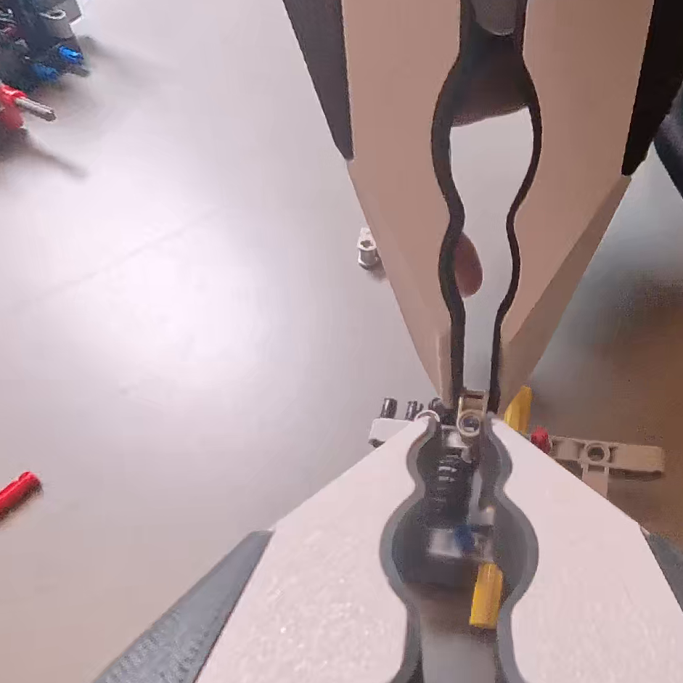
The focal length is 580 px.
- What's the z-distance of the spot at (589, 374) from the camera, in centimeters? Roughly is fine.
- 20 cm.
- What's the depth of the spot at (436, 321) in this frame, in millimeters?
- 146 mm.
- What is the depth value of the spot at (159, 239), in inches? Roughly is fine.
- 10 in.
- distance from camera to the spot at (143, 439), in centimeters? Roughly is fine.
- 20 cm.
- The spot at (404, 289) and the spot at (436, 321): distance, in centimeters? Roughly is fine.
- 1 cm.
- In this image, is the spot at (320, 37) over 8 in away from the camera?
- No.
